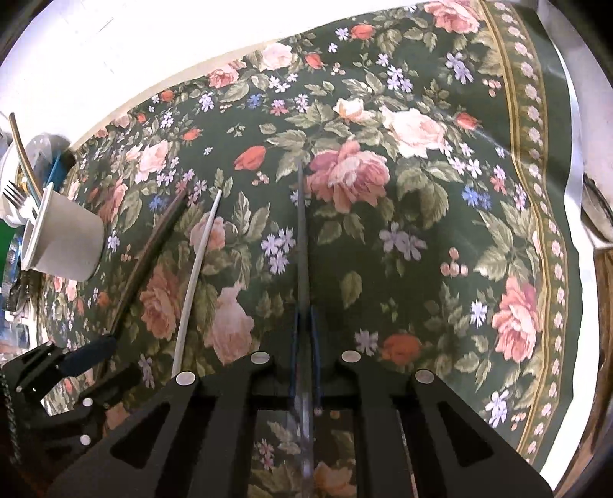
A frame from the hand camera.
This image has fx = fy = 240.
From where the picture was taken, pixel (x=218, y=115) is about 20.7 cm away.
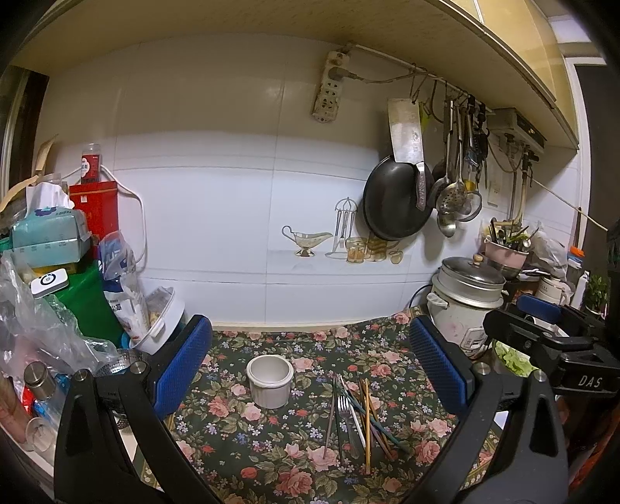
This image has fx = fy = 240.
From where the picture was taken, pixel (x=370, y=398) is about 46.3 cm away.
